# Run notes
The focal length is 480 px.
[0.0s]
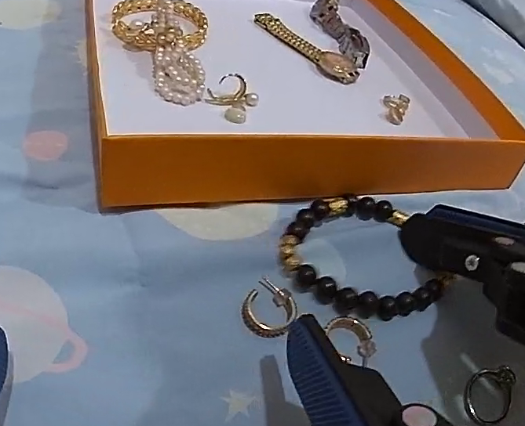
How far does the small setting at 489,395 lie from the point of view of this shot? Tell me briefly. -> About 152 mm.
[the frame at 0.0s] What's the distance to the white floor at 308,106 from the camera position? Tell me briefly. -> Roughly 241 mm.
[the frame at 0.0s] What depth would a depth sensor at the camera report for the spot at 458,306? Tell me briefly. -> Approximately 177 mm.
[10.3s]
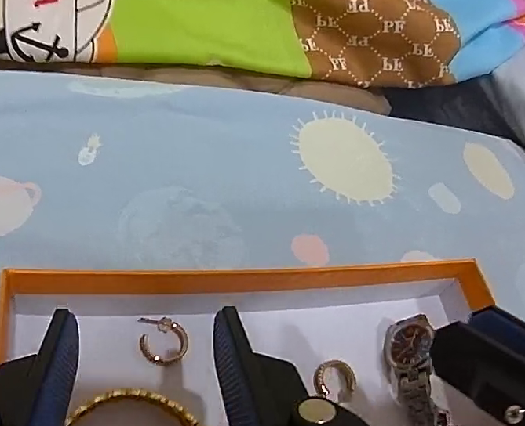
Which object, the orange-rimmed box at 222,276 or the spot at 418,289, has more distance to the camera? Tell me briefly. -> The spot at 418,289 is more distant.
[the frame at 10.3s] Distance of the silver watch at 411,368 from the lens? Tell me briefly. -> Maybe 196 mm.
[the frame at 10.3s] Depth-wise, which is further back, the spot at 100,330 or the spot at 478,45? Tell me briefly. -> the spot at 478,45
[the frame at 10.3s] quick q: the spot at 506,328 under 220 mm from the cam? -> yes
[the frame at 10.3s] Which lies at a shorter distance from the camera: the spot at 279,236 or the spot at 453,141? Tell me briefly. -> The spot at 279,236 is nearer the lens.
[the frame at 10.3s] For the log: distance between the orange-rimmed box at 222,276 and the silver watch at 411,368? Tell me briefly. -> The distance is about 96 mm.
